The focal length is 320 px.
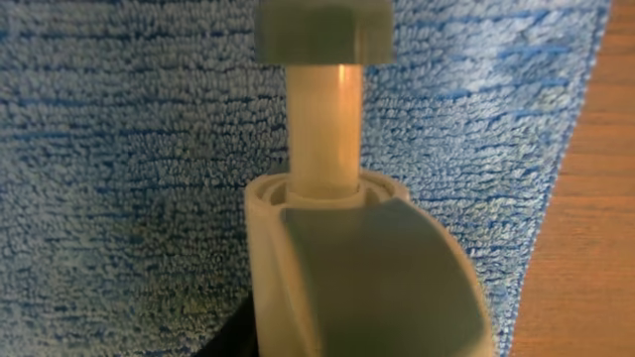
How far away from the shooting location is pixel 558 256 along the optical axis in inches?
3.61

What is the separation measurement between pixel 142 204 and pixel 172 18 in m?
0.045

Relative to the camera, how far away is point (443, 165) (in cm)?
8.1

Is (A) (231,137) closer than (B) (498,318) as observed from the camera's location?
Yes

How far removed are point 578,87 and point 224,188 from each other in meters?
0.089

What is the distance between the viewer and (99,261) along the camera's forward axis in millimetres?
86

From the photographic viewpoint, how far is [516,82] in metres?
0.075

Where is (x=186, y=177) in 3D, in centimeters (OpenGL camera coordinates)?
(-3.0, 0.1, -7.8)

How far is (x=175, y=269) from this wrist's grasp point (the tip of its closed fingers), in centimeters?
4.0

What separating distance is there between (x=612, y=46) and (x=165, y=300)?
13.2 centimetres

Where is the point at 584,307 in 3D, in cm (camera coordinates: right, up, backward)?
(8.4, -3.9, -9.7)

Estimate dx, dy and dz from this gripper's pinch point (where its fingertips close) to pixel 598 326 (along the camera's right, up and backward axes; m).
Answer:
(0.090, -0.010, -0.003)

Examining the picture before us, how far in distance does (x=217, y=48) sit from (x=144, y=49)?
1.8 cm

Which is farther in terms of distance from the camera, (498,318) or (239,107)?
(498,318)

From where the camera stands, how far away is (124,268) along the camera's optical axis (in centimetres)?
8.7

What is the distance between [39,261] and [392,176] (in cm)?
9.6

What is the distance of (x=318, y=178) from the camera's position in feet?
0.200

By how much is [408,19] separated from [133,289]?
0.099 meters

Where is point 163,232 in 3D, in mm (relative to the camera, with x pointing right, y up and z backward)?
(-39, -14, -85)

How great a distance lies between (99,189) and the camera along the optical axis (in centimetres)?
8.1

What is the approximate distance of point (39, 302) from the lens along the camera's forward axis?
0.089 meters

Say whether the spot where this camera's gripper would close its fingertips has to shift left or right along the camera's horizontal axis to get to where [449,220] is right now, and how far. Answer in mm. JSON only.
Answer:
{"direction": "right", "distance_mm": 37}

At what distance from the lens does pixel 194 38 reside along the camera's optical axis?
0.222ft
